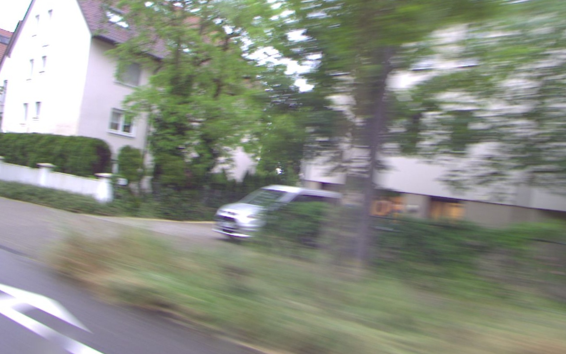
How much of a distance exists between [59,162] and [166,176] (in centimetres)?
400

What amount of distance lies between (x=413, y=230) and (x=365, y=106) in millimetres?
3386

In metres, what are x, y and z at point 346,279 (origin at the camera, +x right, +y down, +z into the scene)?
(1.24, 1.93, 8.39)

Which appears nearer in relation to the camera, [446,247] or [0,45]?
[446,247]

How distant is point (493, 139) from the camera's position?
8.16 meters

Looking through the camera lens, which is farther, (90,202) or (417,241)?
(90,202)

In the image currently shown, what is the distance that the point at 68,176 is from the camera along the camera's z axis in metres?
16.8

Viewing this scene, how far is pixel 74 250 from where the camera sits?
21.6ft

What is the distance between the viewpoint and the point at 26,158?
18677 mm

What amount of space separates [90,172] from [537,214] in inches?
587

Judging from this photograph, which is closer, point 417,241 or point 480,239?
point 480,239

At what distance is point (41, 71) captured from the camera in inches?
1094

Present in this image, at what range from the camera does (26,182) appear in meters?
18.4

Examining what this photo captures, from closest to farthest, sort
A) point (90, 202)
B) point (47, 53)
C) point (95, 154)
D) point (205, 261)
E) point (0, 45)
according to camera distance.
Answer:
point (205, 261) < point (90, 202) < point (95, 154) < point (47, 53) < point (0, 45)

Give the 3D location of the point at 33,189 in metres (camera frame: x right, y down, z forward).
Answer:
(-8.92, 0.45, 16.43)

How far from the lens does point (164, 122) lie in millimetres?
18845

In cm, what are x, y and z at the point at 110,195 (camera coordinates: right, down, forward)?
(-587, 61, 1546)

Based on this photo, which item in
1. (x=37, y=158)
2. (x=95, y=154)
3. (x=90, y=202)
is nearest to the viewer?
(x=90, y=202)

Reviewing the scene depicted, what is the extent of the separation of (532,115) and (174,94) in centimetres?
1437

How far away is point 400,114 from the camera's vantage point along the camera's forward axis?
10.4 meters

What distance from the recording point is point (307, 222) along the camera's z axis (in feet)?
33.0

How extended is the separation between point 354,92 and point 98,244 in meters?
4.28

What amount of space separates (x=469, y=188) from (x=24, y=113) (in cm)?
2733
